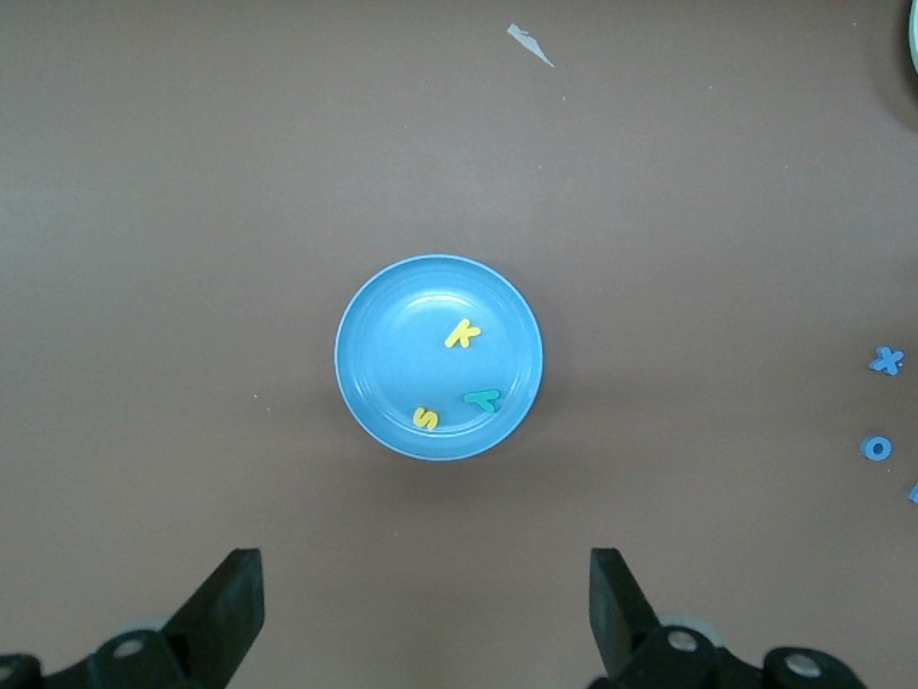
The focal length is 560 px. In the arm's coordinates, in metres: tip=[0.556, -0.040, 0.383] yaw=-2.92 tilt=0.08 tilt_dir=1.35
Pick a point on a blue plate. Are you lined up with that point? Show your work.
Blue plate: at (438, 345)
Where the gripper would land: (466, 350)
Gap right in the picture ≈ -0.029 m
Gap up in the picture ≈ 0.005 m
Picture right, in the arm's axes = (cos(yaw), sin(yaw)) = (cos(-2.92), sin(-2.92)) = (-0.976, -0.220)
Picture up, in the arm's axes = (-sin(yaw), cos(yaw)) = (0.220, -0.976)
Move = gap right × picture right + gap up × picture up = -0.029 × (-0.976, -0.220) + 0.005 × (0.220, -0.976) = (0.029, 0.002) m
Target = tip + move = (0.556, -0.040) + (0.029, 0.002) = (0.585, -0.038) m
Distance to move = √(0.029² + 0.002²) = 0.029 m
Lined up (within 0.02 m)? 0.029 ≥ 0.02, so no
